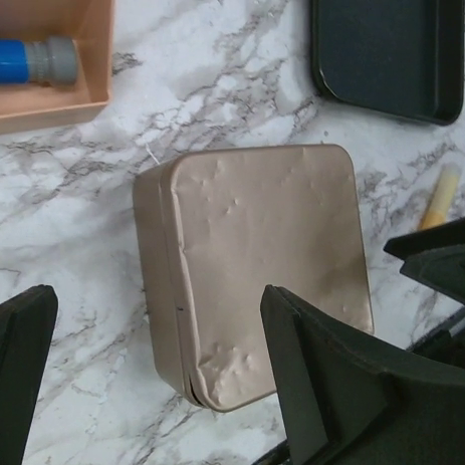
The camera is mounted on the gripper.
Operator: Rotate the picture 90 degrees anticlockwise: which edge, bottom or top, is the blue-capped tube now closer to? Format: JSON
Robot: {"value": "bottom"}
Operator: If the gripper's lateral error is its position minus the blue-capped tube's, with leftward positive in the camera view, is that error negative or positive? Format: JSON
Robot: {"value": "negative"}
